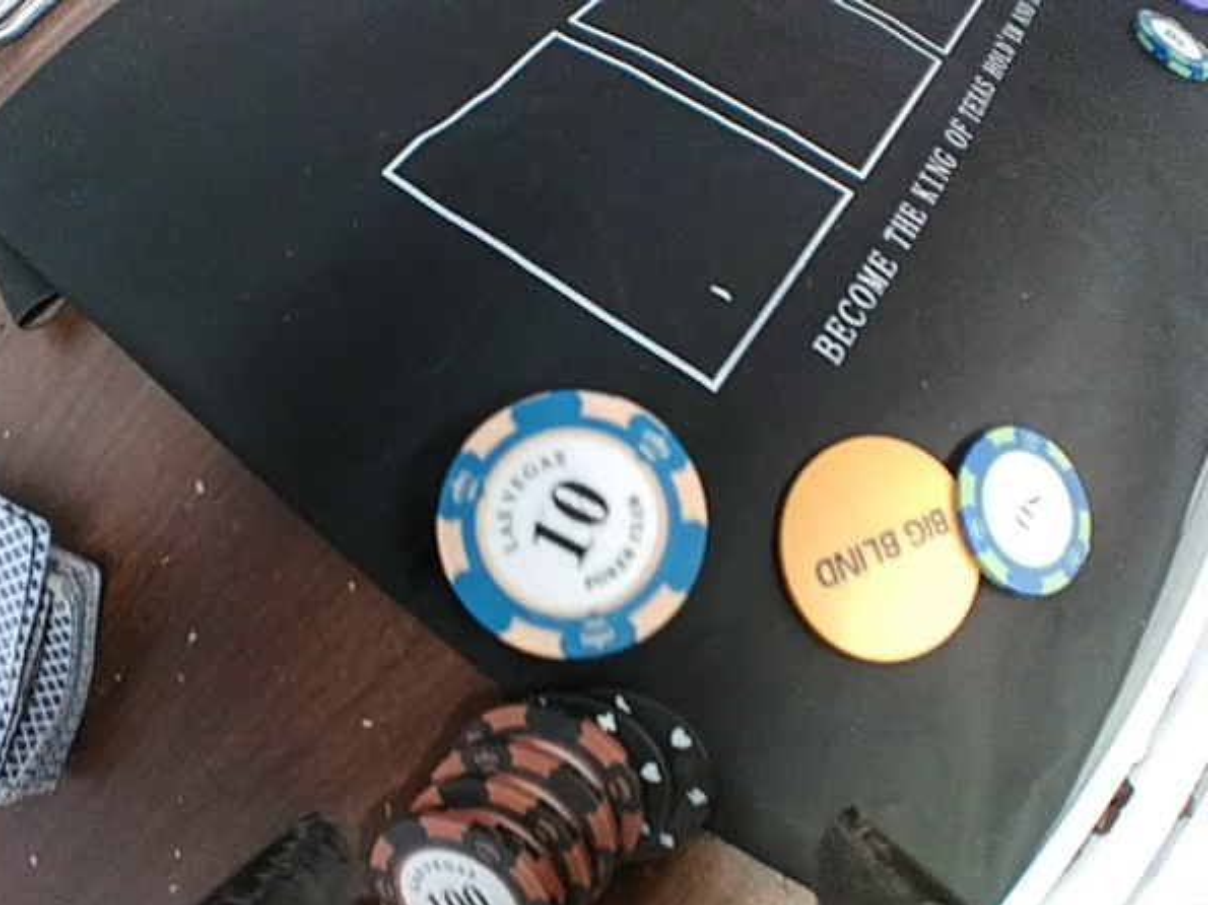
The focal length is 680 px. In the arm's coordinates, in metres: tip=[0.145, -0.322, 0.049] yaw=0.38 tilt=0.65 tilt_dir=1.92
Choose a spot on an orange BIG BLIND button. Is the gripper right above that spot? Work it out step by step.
Orange BIG BLIND button: at (878, 546)
Where the gripper would land: (583, 822)
Gap right in the picture ≈ 0.063 m
Gap up in the picture ≈ 0.051 m
Picture right, in the arm's axes = (cos(yaw), sin(yaw)) = (cos(0.38), sin(0.38)) = (0.929, 0.371)
Picture up, in the arm's axes = (-sin(yaw), cos(yaw)) = (-0.371, 0.929)
Move = gap right × picture right + gap up × picture up = 0.063 × (0.929, 0.371) + 0.051 × (-0.371, 0.929) = (0.040, 0.071) m
New position = tip + move = (0.145, -0.322) + (0.040, 0.071) = (0.185, -0.251) m
Distance to move = √(0.040² + 0.071²) = 0.081 m
Lined up (within 0.02 m)? 0.081 ≥ 0.02, so no
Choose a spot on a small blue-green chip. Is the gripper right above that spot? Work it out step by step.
Small blue-green chip: at (1024, 506)
Where the gripper would land: (583, 822)
Gap right in the picture ≈ 0.101 m
Gap up in the picture ≈ 0.060 m
Picture right, in the arm's axes = (cos(yaw), sin(yaw)) = (cos(0.38), sin(0.38)) = (0.929, 0.371)
Picture up, in the arm's axes = (-sin(yaw), cos(yaw)) = (-0.371, 0.929)
Move = gap right × picture right + gap up × picture up = 0.101 × (0.929, 0.371) + 0.060 × (-0.371, 0.929) = (0.072, 0.093) m
New position = tip + move = (0.145, -0.322) + (0.072, 0.093) = (0.217, -0.229) m
Distance to move = √(0.072² + 0.093²) = 0.118 m
Lined up (within 0.02 m)? 0.118 ≥ 0.02, so no
